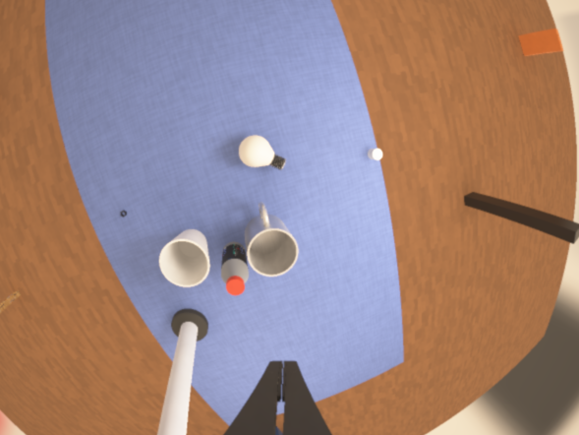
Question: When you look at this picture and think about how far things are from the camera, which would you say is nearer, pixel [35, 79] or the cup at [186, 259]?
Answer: the cup at [186, 259]

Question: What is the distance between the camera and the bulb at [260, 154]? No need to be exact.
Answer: about 18 inches

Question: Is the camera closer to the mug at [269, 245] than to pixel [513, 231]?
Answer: yes

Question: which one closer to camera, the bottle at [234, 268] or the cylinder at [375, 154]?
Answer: the bottle

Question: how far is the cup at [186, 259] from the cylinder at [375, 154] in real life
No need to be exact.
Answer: about 18 inches

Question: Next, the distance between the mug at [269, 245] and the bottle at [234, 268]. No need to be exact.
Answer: about 5 inches

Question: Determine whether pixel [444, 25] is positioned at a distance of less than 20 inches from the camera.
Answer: no

